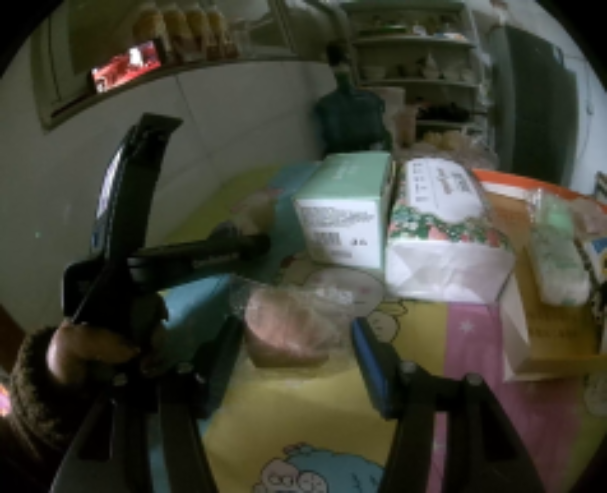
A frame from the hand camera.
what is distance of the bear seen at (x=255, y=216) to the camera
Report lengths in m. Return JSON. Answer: {"result_m": 0.217}
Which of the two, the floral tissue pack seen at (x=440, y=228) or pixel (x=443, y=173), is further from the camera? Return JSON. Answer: {"result": "pixel (x=443, y=173)"}
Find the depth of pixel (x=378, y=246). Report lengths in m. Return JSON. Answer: {"result_m": 0.160}
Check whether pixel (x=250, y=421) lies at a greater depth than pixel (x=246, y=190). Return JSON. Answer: {"result": false}
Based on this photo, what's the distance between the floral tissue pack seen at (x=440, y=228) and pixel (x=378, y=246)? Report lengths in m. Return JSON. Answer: {"result_m": 0.054}
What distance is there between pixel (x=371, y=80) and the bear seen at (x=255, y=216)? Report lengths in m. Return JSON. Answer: {"result_m": 1.747}
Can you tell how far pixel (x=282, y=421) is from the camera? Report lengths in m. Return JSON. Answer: {"result_m": 0.111}
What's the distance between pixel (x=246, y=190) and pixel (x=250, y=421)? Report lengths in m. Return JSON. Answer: {"result_m": 0.347}
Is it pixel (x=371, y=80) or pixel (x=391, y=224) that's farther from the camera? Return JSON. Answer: {"result": "pixel (x=371, y=80)"}
